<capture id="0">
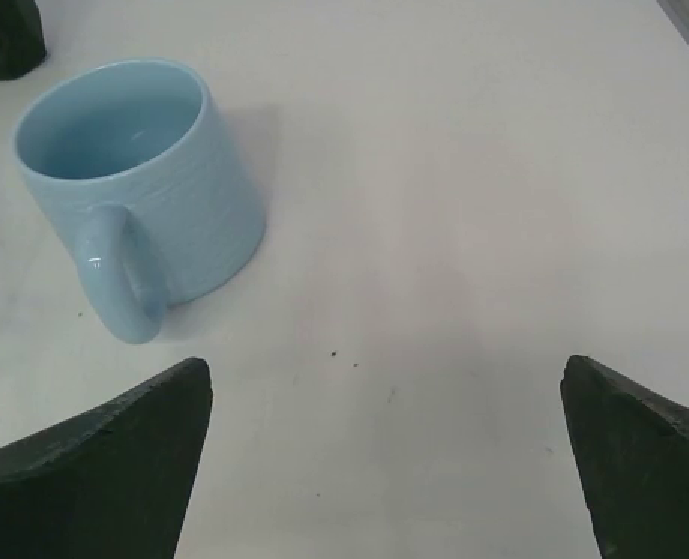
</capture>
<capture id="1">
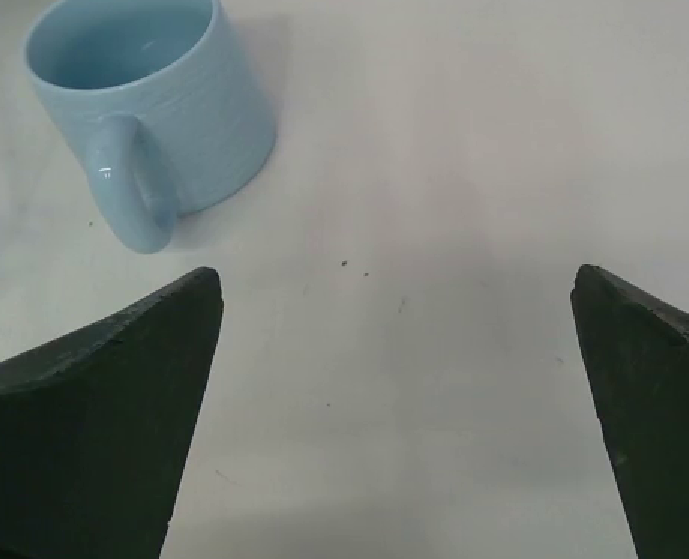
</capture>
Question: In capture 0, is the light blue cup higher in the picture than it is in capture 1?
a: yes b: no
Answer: b

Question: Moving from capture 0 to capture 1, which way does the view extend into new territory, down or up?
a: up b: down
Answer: b

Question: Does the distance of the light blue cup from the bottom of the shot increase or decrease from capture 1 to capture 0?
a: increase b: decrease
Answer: b

